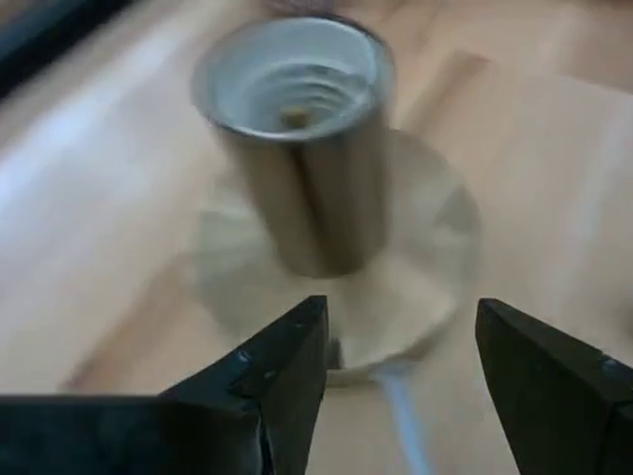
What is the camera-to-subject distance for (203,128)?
199 millimetres

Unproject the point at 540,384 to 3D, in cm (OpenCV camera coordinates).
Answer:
(3.9, 2.6, 7.1)

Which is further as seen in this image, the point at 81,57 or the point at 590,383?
the point at 81,57

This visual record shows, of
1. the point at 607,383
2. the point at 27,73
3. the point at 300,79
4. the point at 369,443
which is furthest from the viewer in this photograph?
the point at 27,73

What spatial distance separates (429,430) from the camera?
0.121 metres

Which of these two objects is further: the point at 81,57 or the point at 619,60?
the point at 81,57

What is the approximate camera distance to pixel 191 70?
223 millimetres

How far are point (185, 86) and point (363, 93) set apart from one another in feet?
0.516

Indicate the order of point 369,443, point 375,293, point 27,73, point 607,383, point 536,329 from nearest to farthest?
point 607,383, point 536,329, point 369,443, point 375,293, point 27,73

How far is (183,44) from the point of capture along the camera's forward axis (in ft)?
0.772

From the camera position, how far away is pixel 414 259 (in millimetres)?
147

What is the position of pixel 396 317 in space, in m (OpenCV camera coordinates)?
(0.026, 0.026, 0.138)

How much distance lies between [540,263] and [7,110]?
0.257 metres

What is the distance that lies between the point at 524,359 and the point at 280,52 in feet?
0.277

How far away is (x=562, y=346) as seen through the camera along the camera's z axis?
0.238 ft

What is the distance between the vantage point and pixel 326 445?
0.405ft

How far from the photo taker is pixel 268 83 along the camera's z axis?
100 mm

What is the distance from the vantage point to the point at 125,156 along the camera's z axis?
196 mm

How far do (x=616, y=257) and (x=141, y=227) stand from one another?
0.176 meters

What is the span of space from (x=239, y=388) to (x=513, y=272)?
113 mm

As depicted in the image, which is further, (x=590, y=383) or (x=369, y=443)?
(x=369, y=443)

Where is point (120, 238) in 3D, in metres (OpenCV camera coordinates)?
(-0.076, 0.000, 0.173)

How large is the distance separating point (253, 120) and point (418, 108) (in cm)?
11.4
